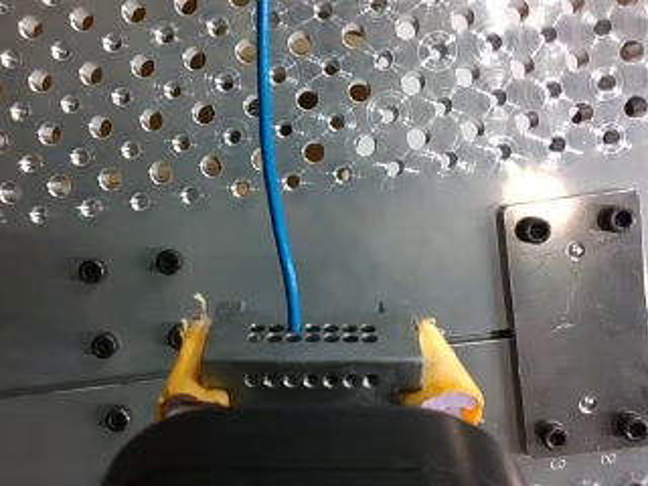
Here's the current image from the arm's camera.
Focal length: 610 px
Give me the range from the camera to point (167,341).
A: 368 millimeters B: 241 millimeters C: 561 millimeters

B

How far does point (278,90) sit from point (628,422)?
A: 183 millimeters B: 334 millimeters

A

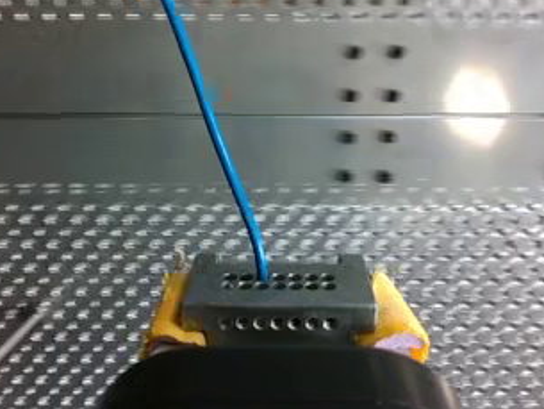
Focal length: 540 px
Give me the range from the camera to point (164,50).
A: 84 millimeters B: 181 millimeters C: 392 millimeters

C

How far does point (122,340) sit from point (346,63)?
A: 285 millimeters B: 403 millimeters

A

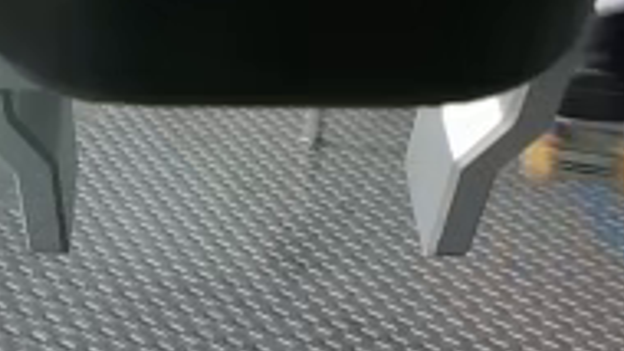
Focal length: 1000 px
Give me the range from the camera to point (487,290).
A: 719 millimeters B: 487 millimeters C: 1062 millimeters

A

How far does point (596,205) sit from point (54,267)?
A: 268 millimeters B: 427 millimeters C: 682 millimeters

B

